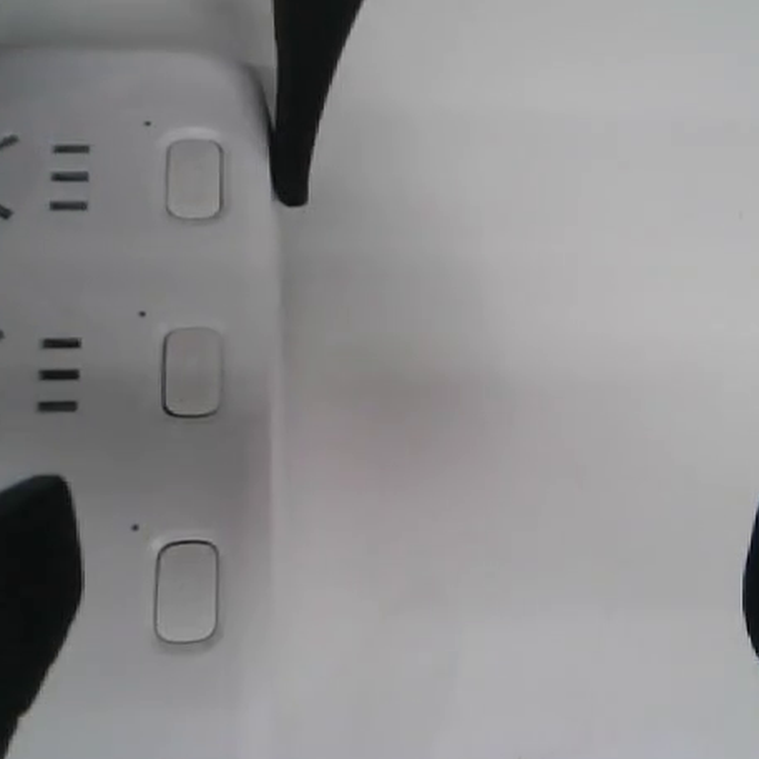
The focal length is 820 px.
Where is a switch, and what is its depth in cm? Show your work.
Pixel: (193, 364)
Edges: (192, 328), (192, 417)
Apparent size = 417 − 328 = 89 px
Physical size ≈ 1.8 cm
Distance from the camera = focal length × physical size / apparent size = 820 × 1.8 / 89 = 16.6 cm
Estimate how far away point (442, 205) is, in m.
0.21
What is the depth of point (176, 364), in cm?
16.5
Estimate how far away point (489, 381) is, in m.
0.20
